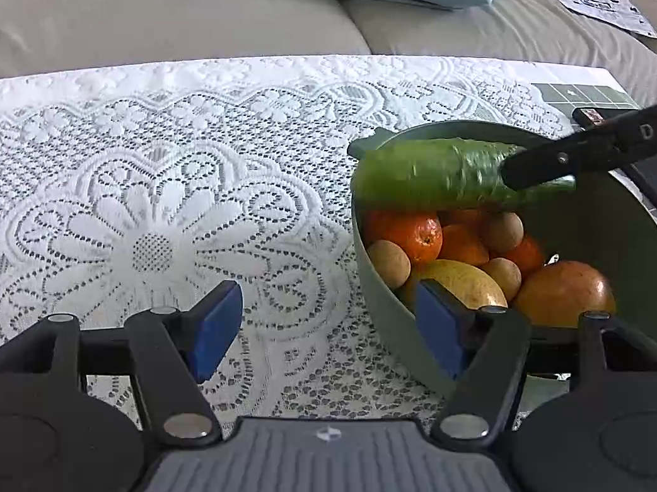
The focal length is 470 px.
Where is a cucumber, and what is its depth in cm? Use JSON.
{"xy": [436, 173], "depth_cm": 23.5}
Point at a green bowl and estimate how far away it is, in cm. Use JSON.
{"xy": [596, 224], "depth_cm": 28.1}
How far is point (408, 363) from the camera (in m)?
0.21
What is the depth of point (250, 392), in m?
0.23
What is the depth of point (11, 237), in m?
0.28
